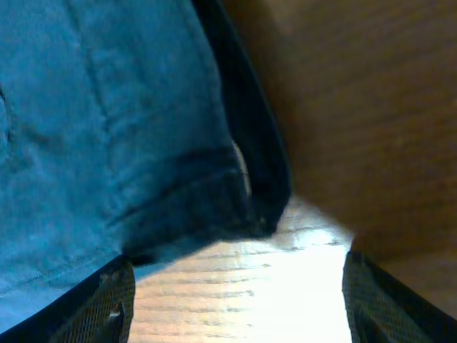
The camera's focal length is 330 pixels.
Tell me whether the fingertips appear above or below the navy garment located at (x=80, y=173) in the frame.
Below
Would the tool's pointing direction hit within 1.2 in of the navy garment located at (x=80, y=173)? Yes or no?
No
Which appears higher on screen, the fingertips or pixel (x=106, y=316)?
The fingertips
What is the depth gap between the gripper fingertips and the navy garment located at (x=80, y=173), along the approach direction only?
4.0 cm
